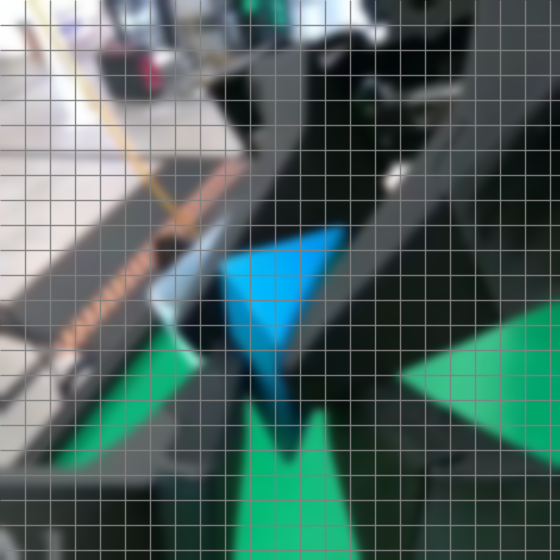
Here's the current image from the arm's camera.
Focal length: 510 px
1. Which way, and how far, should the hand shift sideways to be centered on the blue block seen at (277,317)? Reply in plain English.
Seen from the wrist camera, the blue block seen at (277,317) is offset from the fingertips by 0.3 centimeters left.
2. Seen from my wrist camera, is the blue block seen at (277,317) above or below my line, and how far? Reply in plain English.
Aligning the fingers with the blue block seen at (277,317), as seen in the wrist camera, takes a vertical move of 2.0 centimeters up.
